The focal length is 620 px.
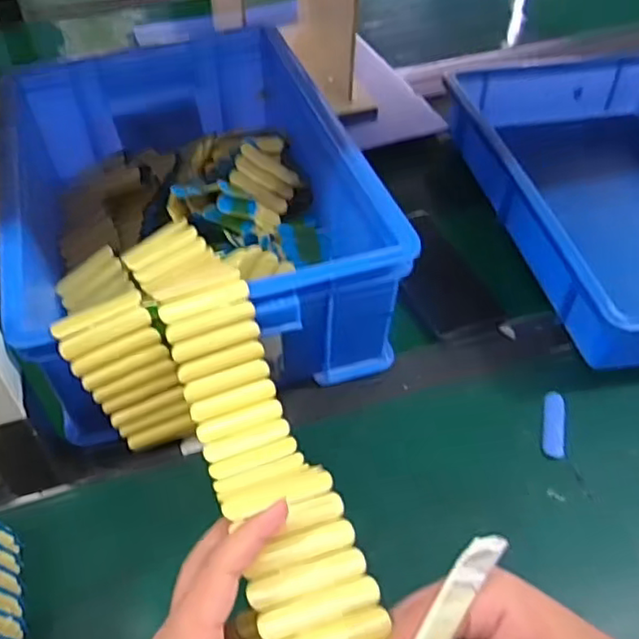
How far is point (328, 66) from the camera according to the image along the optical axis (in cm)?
93.6

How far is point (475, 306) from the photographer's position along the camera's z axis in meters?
0.622

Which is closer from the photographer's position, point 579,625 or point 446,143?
point 579,625

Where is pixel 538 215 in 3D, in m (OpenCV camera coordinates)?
(0.205, -0.098, 0.608)

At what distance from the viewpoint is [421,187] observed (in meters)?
0.924

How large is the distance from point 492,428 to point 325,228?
0.245 metres

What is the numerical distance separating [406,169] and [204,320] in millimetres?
589

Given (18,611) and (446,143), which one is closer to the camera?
(18,611)

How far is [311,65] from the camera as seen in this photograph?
98.9 centimetres

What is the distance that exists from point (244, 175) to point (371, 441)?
26.8 centimetres

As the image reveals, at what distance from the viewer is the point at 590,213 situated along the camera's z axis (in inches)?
34.39

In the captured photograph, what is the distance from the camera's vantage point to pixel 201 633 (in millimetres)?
276

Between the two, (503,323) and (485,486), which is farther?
(503,323)

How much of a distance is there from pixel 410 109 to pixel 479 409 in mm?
477

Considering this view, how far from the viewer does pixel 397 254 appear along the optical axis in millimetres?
464

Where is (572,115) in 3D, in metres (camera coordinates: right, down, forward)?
(0.344, -0.280, 0.890)

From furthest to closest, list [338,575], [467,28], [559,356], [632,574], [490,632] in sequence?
[467,28]
[559,356]
[632,574]
[338,575]
[490,632]

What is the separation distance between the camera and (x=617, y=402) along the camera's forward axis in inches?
21.75

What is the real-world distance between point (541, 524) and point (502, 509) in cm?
3.0

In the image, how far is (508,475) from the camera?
510mm

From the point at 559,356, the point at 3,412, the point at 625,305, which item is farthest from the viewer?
the point at 625,305

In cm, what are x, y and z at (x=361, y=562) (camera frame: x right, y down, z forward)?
(2.1, 12.6, 32.4)

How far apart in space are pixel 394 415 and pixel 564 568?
167mm
